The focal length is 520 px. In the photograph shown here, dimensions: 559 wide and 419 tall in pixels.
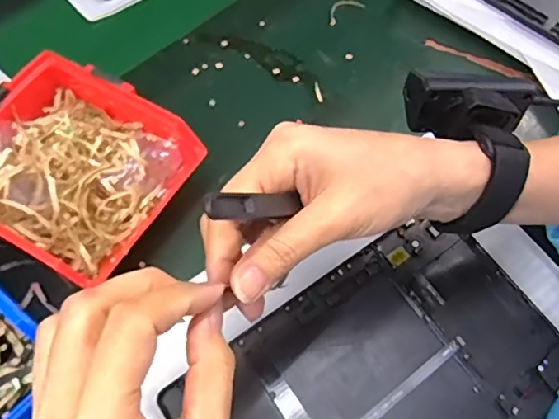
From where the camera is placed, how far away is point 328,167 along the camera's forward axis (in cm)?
22.8

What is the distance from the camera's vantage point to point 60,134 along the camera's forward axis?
1.238 ft

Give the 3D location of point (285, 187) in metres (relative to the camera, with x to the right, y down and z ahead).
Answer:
(0.004, -0.010, 0.234)

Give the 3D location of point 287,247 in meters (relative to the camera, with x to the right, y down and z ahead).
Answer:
(0.004, 0.016, 0.229)

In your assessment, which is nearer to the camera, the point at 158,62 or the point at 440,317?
the point at 440,317

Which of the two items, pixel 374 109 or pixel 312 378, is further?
pixel 374 109

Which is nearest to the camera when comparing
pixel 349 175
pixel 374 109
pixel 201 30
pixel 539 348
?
pixel 349 175

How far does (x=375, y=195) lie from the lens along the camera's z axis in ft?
0.749

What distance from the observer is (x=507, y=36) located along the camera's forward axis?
432mm

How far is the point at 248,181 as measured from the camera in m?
0.234

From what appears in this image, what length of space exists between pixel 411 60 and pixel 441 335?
0.798ft

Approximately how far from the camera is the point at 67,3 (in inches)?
20.13

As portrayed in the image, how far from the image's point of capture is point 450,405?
0.329 metres

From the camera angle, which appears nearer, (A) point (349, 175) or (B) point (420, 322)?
(A) point (349, 175)

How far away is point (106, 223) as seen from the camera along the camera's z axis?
0.390m

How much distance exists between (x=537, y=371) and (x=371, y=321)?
11.4 centimetres

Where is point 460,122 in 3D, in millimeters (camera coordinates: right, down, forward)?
(99, -47, 274)

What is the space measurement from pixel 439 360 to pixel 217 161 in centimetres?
22.0

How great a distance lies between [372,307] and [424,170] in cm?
15.2

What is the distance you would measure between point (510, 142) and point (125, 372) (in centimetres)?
20.5

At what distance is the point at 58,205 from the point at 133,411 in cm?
22.0

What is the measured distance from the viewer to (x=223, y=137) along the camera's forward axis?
1.415ft

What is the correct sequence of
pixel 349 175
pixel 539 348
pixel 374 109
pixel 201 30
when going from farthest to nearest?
pixel 201 30
pixel 374 109
pixel 539 348
pixel 349 175
